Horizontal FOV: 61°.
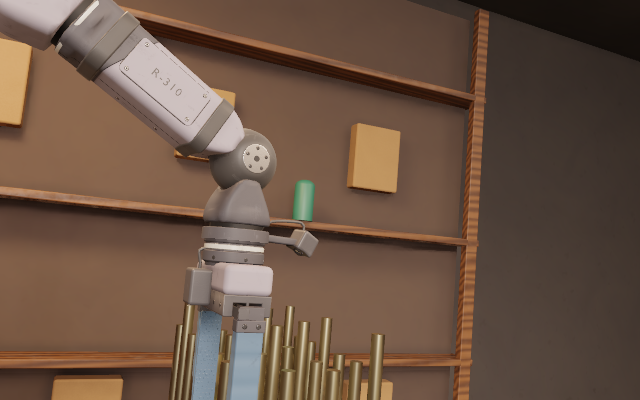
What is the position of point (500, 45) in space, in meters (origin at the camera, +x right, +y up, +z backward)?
(1.284, 1.099, -3.860)

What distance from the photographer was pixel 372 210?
2397mm

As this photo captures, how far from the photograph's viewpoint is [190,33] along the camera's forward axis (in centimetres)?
200.0

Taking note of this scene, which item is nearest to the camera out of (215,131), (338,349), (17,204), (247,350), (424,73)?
(247,350)

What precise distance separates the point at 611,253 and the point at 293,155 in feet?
10.253

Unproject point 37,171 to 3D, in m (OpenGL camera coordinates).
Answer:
(-0.967, 0.098, -1.857)

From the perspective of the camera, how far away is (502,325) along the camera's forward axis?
146.12 inches

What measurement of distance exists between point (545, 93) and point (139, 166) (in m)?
3.155

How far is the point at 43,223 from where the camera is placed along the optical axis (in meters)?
1.855

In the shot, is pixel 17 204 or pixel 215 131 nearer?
pixel 215 131

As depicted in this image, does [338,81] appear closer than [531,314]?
Yes

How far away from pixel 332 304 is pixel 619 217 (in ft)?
10.011

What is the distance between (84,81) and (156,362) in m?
1.022

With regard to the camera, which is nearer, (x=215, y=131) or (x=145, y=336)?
(x=215, y=131)

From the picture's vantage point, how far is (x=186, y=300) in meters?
0.539

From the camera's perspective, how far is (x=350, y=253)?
7.672ft

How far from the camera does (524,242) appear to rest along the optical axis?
151.20 inches

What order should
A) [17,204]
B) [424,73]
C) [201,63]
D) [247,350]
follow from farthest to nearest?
[424,73] > [201,63] > [17,204] > [247,350]

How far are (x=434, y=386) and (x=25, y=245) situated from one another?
5.867ft

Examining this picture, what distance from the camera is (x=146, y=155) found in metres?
2.010

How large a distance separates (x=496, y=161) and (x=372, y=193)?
1.716m

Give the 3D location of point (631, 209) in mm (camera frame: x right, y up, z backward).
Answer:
(2486, -76, -4332)

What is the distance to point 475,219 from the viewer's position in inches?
97.19
